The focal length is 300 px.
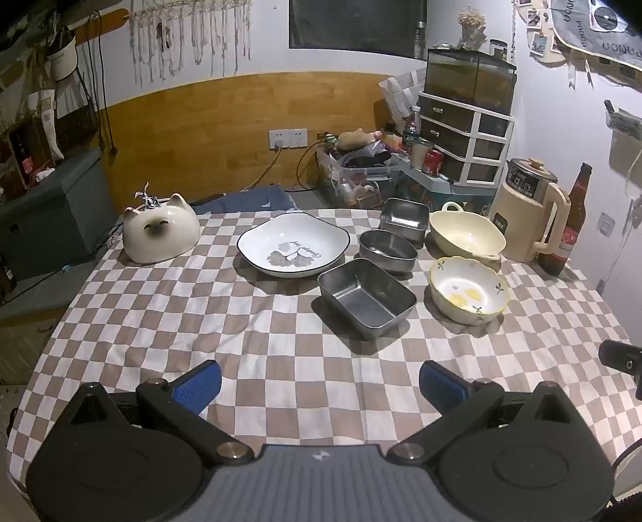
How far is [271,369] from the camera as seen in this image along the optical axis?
0.386 metres

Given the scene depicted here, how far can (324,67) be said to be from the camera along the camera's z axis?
3.342 ft

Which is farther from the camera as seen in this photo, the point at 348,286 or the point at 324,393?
the point at 348,286

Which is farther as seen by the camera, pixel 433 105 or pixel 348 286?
pixel 433 105

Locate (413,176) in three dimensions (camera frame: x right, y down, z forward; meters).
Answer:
(0.341, -0.438, 1.008)

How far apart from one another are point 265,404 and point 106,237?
1.129 meters

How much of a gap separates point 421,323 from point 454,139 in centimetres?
75.7

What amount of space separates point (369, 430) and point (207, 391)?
25.4 centimetres

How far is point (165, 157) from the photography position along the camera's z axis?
1089mm

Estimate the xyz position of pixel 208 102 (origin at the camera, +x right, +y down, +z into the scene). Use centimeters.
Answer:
(-46.7, -80.4, 99.7)

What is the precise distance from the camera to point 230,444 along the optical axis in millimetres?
63

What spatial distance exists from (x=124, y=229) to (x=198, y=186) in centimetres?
80.1

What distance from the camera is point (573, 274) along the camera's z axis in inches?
21.89

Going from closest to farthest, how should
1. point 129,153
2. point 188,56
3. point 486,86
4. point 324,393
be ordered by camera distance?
point 324,393
point 486,86
point 188,56
point 129,153

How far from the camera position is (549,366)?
37.0 cm

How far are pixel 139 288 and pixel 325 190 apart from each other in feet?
3.153

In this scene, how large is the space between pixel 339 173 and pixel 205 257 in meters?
0.693

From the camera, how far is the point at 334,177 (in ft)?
3.617

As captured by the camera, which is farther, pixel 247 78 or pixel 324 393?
pixel 247 78

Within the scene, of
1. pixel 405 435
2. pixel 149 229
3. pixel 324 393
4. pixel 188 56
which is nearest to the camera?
pixel 405 435

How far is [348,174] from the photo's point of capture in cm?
105.0

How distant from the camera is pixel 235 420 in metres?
0.330

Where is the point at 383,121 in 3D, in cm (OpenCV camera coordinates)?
(29.7, -81.9, 122.6)
